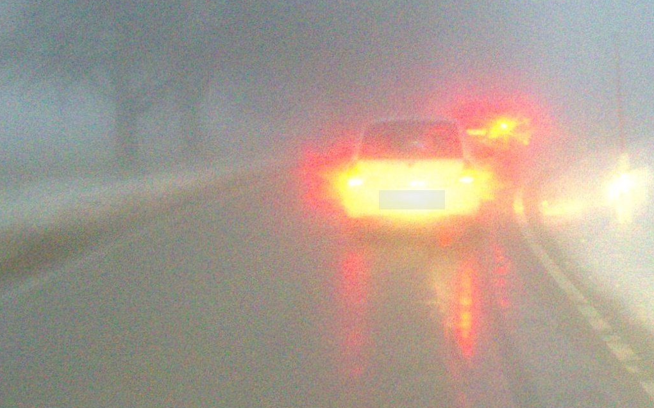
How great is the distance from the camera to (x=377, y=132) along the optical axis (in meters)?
24.2

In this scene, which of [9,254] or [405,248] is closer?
[9,254]

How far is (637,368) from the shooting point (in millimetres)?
12996

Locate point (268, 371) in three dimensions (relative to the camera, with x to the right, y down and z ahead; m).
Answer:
(-0.33, 0.95, 12.62)

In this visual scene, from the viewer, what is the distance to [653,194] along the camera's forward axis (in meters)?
23.8

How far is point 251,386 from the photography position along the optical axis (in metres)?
12.2

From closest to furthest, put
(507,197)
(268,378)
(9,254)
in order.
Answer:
(268,378) → (9,254) → (507,197)

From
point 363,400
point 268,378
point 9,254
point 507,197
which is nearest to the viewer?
point 363,400

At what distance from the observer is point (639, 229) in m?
23.6

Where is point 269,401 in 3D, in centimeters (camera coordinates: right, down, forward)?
(-30, 102, 1149)

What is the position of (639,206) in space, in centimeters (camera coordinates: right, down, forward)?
(341, 3, 2385)

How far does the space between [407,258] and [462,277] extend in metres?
0.63

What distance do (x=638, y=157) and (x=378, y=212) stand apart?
2.90 meters

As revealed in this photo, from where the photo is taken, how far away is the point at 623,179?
23938mm

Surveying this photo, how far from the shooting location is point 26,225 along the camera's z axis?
1007 inches

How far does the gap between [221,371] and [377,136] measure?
11744 mm

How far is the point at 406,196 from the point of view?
23.9 m

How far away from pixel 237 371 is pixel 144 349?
1.21m

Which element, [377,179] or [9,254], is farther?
[377,179]

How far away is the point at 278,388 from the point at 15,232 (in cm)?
1322

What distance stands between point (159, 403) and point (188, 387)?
543mm

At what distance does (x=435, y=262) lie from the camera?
78.3ft
